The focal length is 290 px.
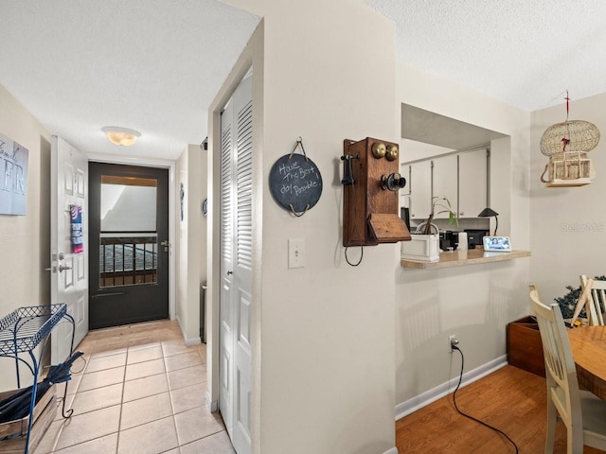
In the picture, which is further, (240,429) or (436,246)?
(436,246)

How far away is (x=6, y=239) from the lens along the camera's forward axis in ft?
6.24

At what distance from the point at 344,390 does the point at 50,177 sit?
3.00 meters

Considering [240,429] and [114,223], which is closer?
[240,429]

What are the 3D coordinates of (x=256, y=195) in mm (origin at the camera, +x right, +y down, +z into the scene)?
(-211, -143, 1308)

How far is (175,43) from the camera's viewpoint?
148 cm

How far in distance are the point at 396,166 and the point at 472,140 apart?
77.4 inches

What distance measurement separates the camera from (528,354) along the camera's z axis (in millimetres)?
2564

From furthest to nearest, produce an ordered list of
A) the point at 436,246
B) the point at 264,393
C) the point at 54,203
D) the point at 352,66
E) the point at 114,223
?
the point at 114,223, the point at 54,203, the point at 436,246, the point at 352,66, the point at 264,393

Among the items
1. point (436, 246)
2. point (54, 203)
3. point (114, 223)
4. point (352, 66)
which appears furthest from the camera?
point (114, 223)

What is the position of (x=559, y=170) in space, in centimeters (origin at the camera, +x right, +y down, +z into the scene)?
(206, -45, 234)

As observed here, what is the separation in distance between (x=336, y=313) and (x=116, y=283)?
11.3ft

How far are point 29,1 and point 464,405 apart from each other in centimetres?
334

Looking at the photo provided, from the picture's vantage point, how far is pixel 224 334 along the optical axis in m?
2.01

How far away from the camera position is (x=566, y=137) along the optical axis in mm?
2488

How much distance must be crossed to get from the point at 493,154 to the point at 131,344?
4.24 metres

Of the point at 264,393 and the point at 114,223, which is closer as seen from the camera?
the point at 264,393

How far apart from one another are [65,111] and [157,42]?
51.7 inches

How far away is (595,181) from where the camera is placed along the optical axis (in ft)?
8.20

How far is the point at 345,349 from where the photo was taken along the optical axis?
1.44 meters

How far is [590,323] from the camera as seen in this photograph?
1.91 m

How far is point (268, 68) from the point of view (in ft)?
4.06

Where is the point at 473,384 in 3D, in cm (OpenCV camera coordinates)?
(141, 130, 239)
